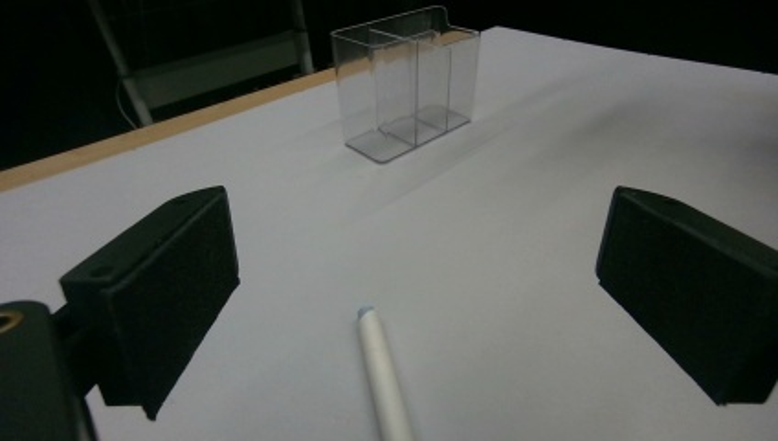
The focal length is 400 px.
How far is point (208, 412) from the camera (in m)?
0.19
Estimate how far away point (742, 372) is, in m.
0.06
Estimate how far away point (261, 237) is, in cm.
29.2
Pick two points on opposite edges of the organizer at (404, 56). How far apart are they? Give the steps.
Actual size ≈ 13.5 cm
Edges: (340, 101), (476, 67)
Size in pixels = √((476 - 340)² + (101 - 67)²) = 140 px
